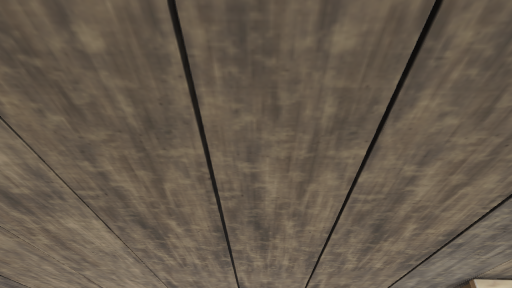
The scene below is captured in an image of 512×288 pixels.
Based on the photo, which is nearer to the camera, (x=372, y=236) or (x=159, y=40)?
(x=159, y=40)

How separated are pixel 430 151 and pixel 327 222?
0.21 m

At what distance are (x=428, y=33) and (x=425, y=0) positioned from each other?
0.03 meters

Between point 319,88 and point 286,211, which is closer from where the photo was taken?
point 319,88

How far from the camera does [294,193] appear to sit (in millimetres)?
428

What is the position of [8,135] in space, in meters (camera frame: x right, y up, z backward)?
(-0.262, 0.009, -0.341)

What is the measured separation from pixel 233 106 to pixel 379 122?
0.14 meters

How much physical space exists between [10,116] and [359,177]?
37.8cm

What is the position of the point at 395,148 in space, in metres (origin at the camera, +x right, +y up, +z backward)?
(0.147, -0.005, -0.340)

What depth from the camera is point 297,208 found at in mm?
465

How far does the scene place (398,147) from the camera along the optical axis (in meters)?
0.34

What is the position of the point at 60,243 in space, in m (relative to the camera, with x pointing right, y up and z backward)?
(-0.373, -0.190, -0.614)

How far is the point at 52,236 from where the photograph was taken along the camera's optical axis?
584mm

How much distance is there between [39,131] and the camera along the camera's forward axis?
331mm

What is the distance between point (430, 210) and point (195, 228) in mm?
357

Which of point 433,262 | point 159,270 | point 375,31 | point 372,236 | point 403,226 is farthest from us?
point 159,270

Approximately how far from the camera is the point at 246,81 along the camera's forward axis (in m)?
0.27

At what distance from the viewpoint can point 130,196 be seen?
0.44 metres

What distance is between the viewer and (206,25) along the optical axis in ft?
0.75

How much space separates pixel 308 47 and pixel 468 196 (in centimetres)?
32.9

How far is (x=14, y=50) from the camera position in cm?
24.9

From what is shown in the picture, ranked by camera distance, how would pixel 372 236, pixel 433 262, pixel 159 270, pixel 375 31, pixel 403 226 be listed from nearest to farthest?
pixel 375 31, pixel 403 226, pixel 372 236, pixel 433 262, pixel 159 270

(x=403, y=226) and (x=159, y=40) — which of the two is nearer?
(x=159, y=40)
